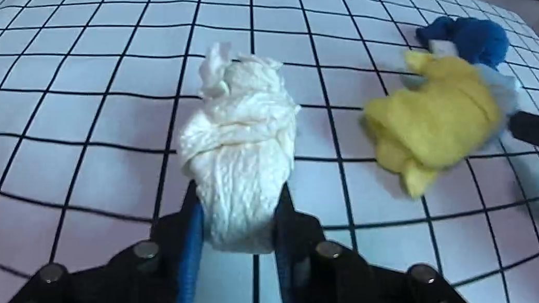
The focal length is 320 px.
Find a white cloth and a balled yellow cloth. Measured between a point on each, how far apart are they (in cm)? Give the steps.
White cloth: at (235, 145), depth ≈ 10.5 cm
Balled yellow cloth: at (425, 129), depth ≈ 13.2 cm
Gap across the image ≈ 9.1 cm
Depth gap = 13.2 − 10.5 = 2.7 cm
Distance = √(gap across the image² + depth gap²) = √(9.1² + 2.7²) = 9.5 cm
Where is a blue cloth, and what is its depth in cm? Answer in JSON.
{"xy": [480, 40], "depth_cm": 19.1}
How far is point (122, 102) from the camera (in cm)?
17.9
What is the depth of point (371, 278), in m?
0.062
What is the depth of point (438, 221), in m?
0.134
